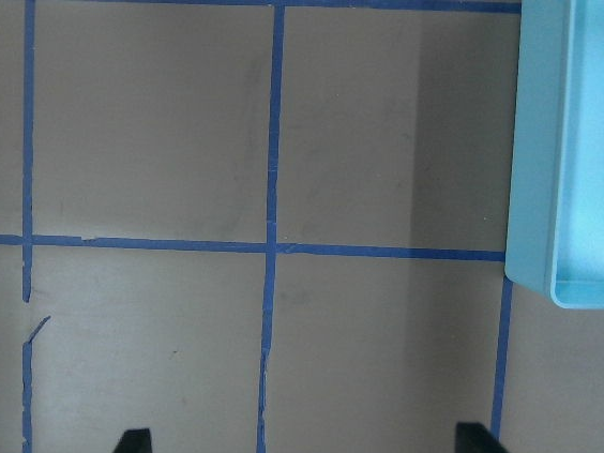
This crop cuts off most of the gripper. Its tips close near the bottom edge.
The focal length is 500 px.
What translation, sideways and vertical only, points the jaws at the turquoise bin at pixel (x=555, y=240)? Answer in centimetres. 22.0 right / 5.0 up
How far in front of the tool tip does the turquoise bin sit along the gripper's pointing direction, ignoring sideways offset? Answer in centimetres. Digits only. 23.9
